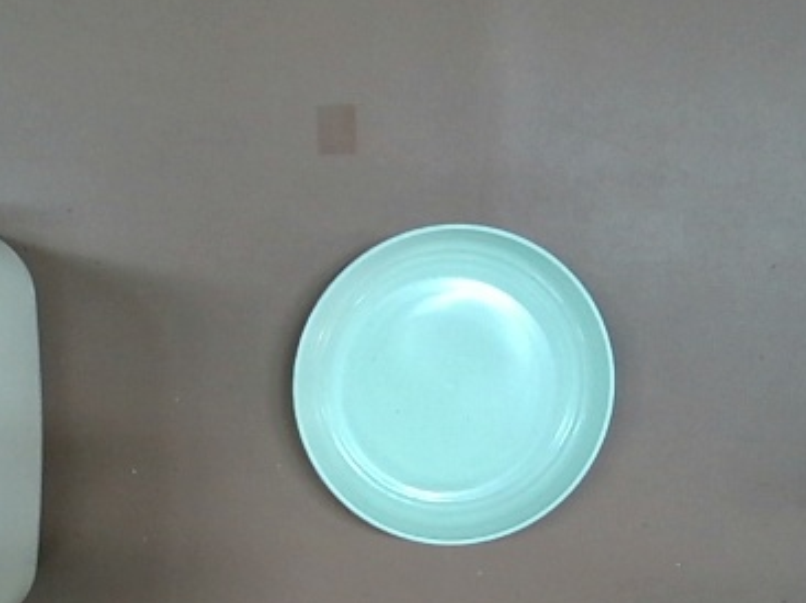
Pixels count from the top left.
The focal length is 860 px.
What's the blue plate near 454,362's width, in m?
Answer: 0.200 meters
